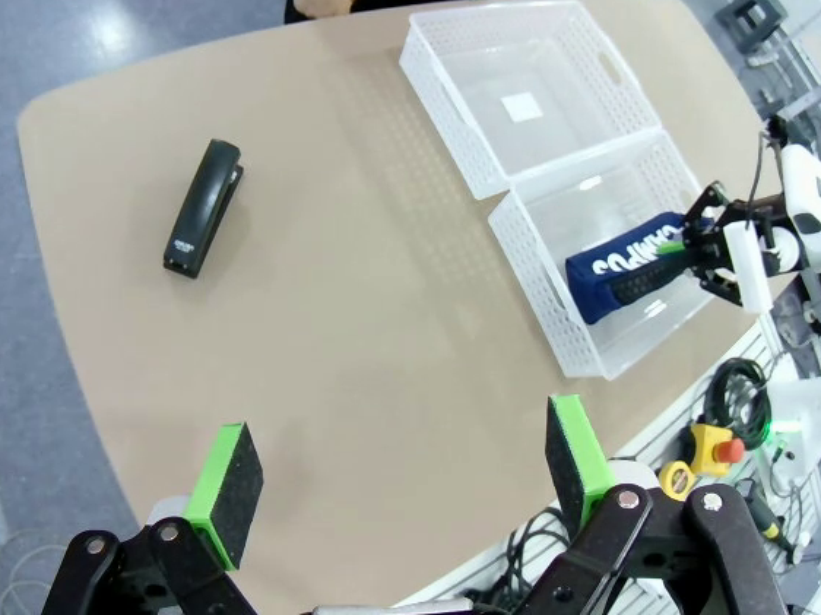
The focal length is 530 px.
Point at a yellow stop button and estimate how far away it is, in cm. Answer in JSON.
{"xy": [709, 453], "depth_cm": 64.9}
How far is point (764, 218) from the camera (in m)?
0.346
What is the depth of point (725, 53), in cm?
244.2
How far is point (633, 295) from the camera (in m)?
0.488
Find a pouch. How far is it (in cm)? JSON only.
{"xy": [623, 265], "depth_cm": 49.7}
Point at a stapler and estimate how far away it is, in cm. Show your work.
Pixel: (203, 206)
Endpoints: (175, 271), (232, 144)
Size in the image = √((232 - 175)² + (271 - 144)²) = 139 px
Real size ≈ 12.0 cm
Distance = focal length · real size / size in the image = 530 · 12.0 / 139 = 45.8 cm
